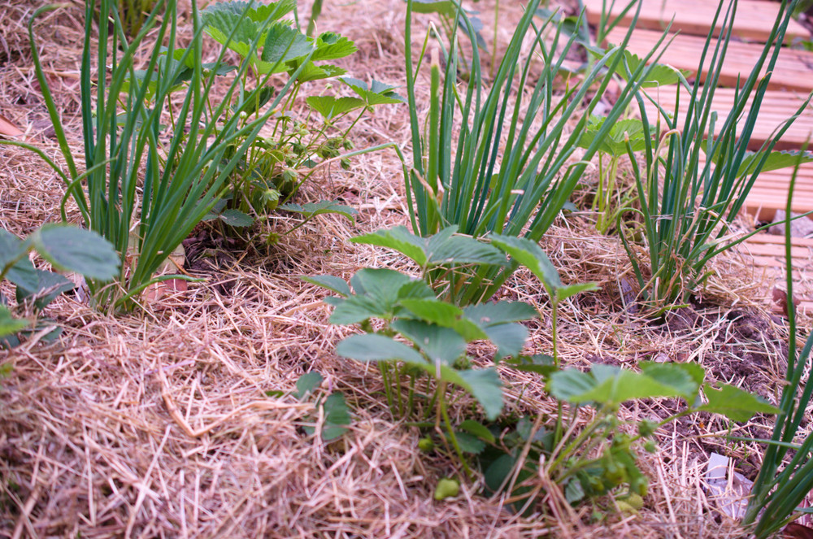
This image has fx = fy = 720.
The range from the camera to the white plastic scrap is 60.4 cm.
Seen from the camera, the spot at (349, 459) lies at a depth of 52.2 cm.
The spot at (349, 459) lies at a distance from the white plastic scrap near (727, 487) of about 32.5 cm.
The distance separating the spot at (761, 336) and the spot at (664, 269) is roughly 12.6 cm.
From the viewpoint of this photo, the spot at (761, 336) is 75.4 cm away.
